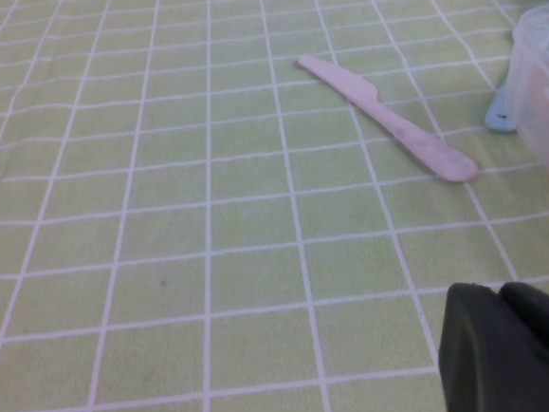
In this picture, how far from the camera is the box at pixel column 542, row 75?

32.2 centimetres

Depth reading at the spot at column 94, row 119?

43.6 centimetres

Where along the depth axis is the spot at column 364, row 91, counting from the camera?

42.0 centimetres

Is the spot at column 118, row 97 out past 20 centimetres from the camera? (Y/N)

Y

Please tell me the depth of the spot at column 19, row 137 as seen from the camera.

42.9 centimetres

